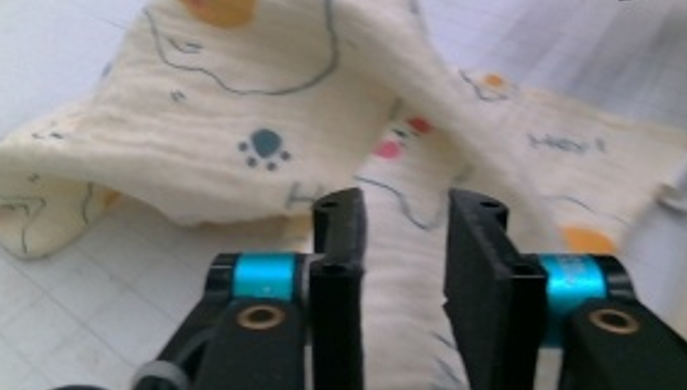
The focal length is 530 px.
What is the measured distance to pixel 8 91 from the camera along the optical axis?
0.954 ft

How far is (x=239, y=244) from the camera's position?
8.28 inches

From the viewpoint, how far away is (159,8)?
0.204 meters

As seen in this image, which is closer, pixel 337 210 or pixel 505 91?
pixel 337 210

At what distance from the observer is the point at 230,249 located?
0.687 ft

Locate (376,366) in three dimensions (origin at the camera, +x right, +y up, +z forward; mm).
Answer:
(9, -49, 150)

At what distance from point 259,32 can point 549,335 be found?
5.85 inches

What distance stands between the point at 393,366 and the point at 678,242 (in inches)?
5.16

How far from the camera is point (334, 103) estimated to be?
0.189 metres

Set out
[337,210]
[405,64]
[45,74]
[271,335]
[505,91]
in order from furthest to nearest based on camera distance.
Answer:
[45,74] → [505,91] → [405,64] → [337,210] → [271,335]

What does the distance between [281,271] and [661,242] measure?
0.180m

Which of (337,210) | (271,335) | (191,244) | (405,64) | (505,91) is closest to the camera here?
(271,335)

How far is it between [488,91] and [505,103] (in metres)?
0.012

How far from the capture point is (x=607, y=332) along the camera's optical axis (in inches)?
2.65

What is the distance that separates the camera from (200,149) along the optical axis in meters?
0.188

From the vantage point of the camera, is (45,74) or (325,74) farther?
(45,74)

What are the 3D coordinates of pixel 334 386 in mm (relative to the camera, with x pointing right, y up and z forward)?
(-1, -28, 77)

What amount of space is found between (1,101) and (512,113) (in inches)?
10.48

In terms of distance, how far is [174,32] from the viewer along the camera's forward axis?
0.201 metres

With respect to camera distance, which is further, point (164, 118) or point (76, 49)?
point (76, 49)

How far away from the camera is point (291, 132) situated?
19.0cm

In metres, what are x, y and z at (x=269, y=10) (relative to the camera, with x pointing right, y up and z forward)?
(-0.025, 0.063, 0.184)

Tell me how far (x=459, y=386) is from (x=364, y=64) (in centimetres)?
10.9
